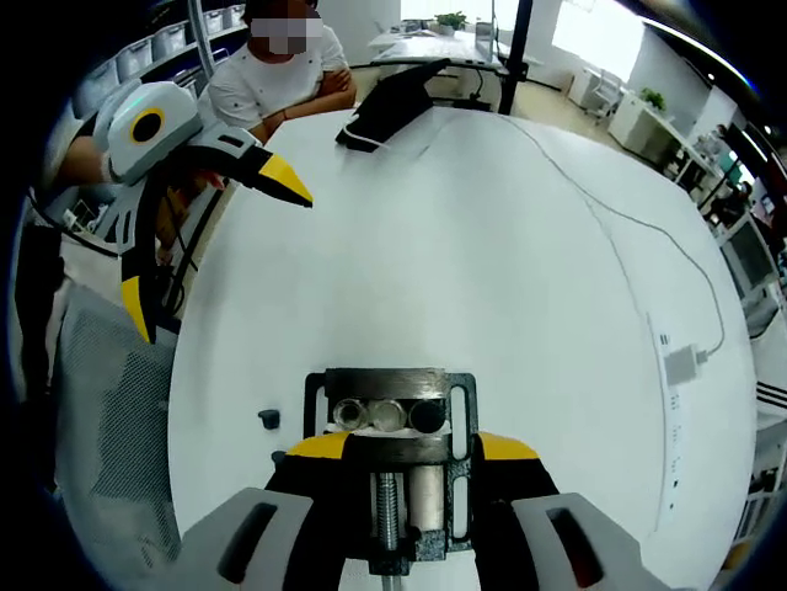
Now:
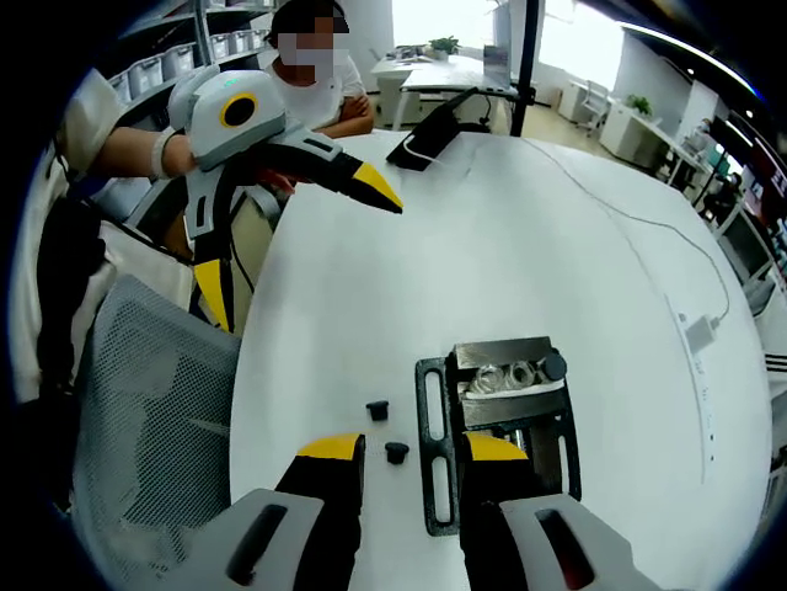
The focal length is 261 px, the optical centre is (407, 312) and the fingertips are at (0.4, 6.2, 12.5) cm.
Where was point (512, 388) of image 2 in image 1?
[378, 428]
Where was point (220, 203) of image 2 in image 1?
[142, 217]
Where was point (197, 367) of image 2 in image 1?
[141, 361]
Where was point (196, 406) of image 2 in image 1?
[141, 394]
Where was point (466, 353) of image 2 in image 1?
[335, 380]
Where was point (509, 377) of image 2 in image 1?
[373, 416]
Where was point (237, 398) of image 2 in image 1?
[171, 388]
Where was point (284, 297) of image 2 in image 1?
[221, 293]
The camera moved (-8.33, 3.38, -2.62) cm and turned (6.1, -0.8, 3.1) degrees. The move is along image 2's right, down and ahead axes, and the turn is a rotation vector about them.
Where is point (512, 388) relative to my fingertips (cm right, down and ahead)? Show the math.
In image 1: (378, 428)
Lens distortion: too large to triangulate
Depth: about 16.2 cm
Right of the camera: about 7.1 cm
Down from the camera: about 5.1 cm
Offset = (right, down, depth) - fingertips = (7.1, 5.1, 16.2) - (0.4, 6.2, 12.5) = (6.7, -1.1, 3.7) cm
Between the fingers? no
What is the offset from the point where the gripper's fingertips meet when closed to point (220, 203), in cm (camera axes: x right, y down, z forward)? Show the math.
In image 1: (142, 217)
Lens distortion: too large to triangulate
Depth: about 14.1 cm
Right of the camera: about -13.5 cm
Down from the camera: about -7.9 cm
Offset = (right, down, depth) - fingertips = (-13.5, -7.9, 14.1) - (0.4, 6.2, 12.5) = (-13.9, -14.1, 1.6) cm
Between the fingers? no
